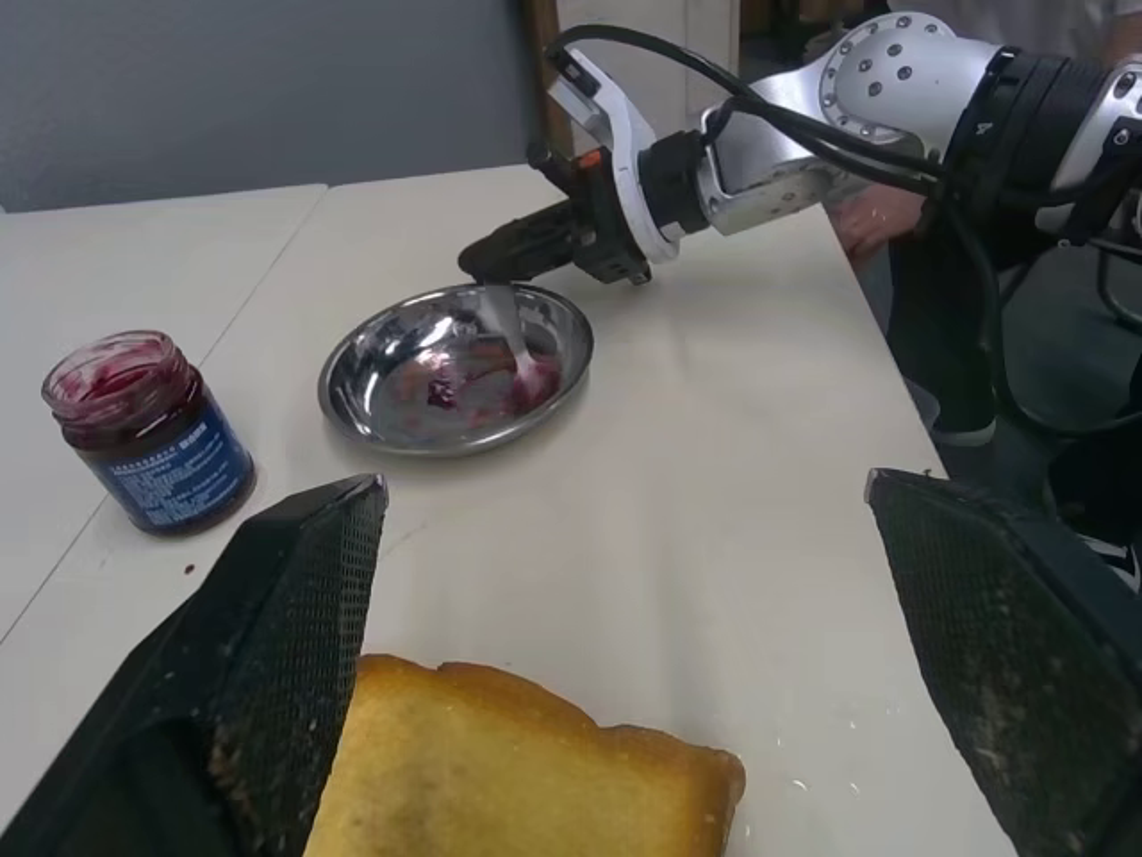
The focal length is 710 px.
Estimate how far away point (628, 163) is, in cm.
33.9
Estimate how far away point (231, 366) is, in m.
0.42
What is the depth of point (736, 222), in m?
0.35
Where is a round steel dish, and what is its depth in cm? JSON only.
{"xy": [454, 365], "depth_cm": 38.2}
